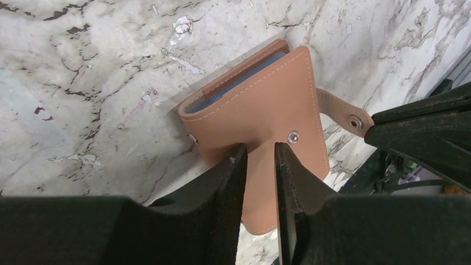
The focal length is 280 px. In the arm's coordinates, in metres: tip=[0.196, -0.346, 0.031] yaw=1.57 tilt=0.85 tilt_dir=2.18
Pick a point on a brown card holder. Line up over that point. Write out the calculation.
Brown card holder: pixel (268, 106)
Where the gripper would land: (254, 144)
Gap right in the image ≈ 0.010 m
Gap up in the image ≈ 0.019 m
Image right, in the arm's axes = (cos(yaw), sin(yaw)) = (cos(1.57), sin(1.57)) = (0.001, 1.000)
Image up, in the arm's axes = (-sin(yaw), cos(yaw)) = (-1.000, 0.001)
Move = gap right × image right + gap up × image up = 0.010 × (0.001, 1.000) + 0.019 × (-1.000, 0.001) = (-0.019, 0.010) m
Goal = tip + move = (0.196, -0.346) + (-0.019, 0.010) = (0.177, -0.336) m
Distance to move = √((-0.019)² + 0.010²) = 0.021 m
Already lined up (within 0.02 m)? 0.021 ≥ 0.02, so no
